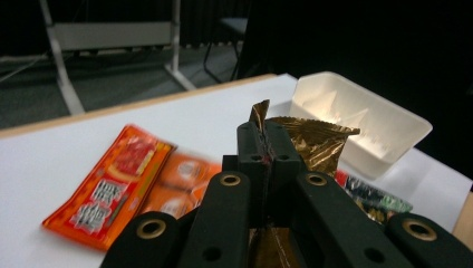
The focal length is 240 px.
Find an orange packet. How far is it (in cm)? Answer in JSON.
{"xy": [90, 219], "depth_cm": 27.2}
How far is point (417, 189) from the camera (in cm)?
43.4
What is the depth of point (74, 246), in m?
0.255
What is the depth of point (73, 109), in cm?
134.6
